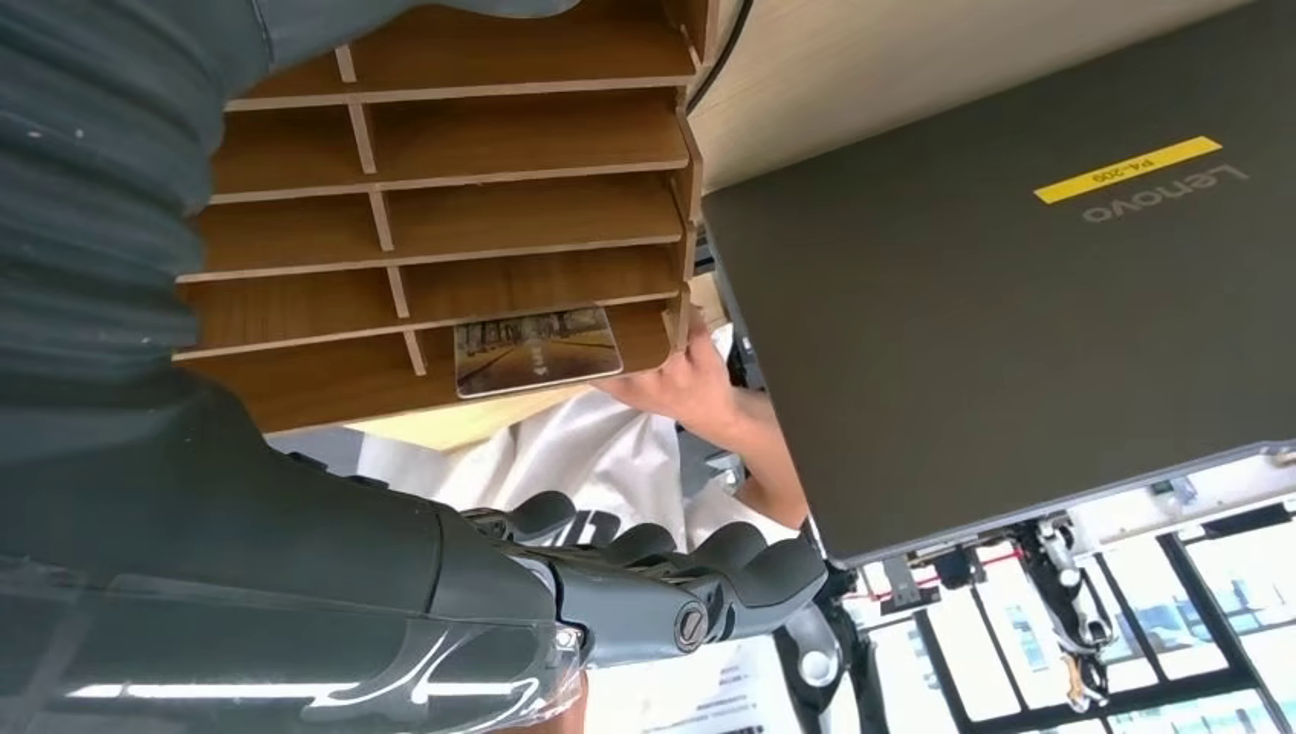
how long is the thing, the picture-printed card
Answer in inches. Digits only.
=> 2.2
Need depth of the picture-printed card from the camera. Answer in inches. Digits only.
=> 8.9
How far would I have to move to get from the picture-printed card located at (540, 349) to the box located at (460, 170) in a straight line in inches? Digits only.
=> 2.5
